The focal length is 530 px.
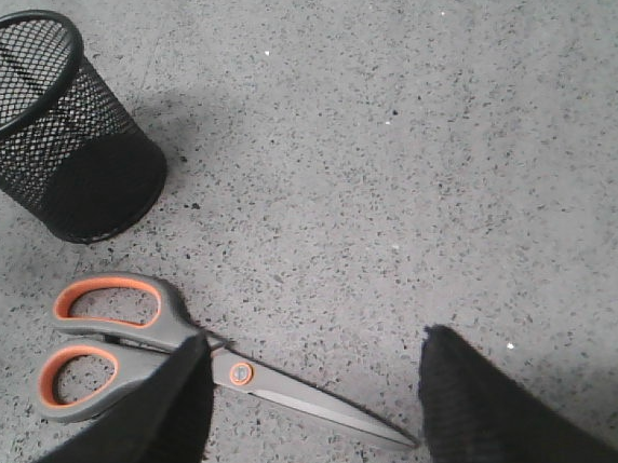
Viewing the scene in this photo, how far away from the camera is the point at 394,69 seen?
0.328 metres

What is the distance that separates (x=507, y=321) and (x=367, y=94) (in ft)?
0.528

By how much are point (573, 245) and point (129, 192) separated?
0.764ft

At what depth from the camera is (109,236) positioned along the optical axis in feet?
1.023

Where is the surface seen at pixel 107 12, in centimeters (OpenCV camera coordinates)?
(-16.3, -17.8, 43.5)

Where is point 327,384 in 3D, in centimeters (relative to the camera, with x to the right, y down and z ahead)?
(0.9, 6.9, 23.9)

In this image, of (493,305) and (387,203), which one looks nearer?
(493,305)

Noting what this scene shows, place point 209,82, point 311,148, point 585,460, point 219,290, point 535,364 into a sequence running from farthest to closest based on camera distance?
point 209,82
point 311,148
point 219,290
point 535,364
point 585,460

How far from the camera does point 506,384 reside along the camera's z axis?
0.087 m

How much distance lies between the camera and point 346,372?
239 mm

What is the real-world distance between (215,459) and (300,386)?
0.049 m

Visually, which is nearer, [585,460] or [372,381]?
[585,460]

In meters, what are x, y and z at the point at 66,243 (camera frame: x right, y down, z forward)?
(-0.144, 0.007, 0.319)

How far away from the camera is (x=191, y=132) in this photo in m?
0.343

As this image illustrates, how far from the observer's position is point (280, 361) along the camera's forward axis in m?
0.250

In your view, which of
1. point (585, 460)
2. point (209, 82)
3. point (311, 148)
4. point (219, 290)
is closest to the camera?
point (585, 460)

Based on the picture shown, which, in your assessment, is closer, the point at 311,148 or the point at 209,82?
the point at 311,148

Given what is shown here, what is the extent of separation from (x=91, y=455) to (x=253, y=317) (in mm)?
194

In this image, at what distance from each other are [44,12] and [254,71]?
0.130 metres

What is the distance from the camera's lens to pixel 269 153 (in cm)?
31.8

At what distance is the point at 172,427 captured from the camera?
0.084 m

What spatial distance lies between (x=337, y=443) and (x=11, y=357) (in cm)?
18.3

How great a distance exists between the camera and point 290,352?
251 mm
